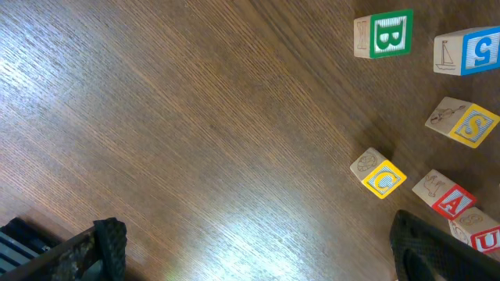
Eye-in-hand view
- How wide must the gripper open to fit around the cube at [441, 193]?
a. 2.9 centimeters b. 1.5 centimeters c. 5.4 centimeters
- a
